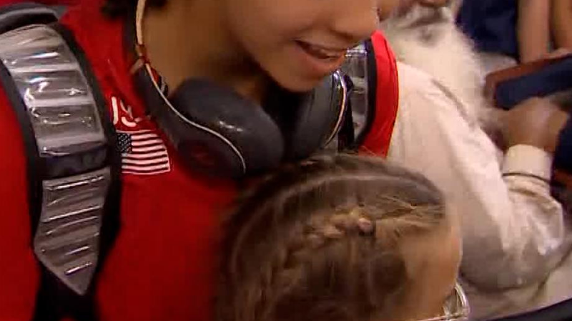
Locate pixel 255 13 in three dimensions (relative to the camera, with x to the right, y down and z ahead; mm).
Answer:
(-24, -118, 905)

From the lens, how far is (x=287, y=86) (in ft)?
3.11

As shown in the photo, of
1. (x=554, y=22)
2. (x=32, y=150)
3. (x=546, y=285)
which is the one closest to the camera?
(x=32, y=150)

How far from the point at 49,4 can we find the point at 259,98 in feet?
1.40

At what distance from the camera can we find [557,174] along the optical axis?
1.88 meters

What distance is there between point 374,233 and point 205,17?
0.24 metres

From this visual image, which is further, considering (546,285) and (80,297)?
(546,285)

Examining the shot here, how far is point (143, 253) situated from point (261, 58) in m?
0.20

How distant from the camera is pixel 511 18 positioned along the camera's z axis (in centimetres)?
239

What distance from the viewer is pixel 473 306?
179cm

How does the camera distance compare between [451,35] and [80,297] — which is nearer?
[80,297]

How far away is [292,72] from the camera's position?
3.05 feet

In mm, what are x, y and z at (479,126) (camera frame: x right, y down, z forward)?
(301, -53, 1771)

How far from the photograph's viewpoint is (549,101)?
1.91 m

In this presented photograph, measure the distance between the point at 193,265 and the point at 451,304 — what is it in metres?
0.26

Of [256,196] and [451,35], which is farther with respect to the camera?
[451,35]

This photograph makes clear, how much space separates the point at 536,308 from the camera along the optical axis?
179 centimetres

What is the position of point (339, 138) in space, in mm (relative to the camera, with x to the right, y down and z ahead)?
(51, -22, 1094)

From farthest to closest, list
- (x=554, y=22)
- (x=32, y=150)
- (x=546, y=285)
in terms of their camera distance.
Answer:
(x=554, y=22) > (x=546, y=285) > (x=32, y=150)

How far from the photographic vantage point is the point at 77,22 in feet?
3.35

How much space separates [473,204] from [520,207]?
141 millimetres

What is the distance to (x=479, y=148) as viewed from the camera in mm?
1608

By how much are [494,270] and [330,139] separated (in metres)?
0.71
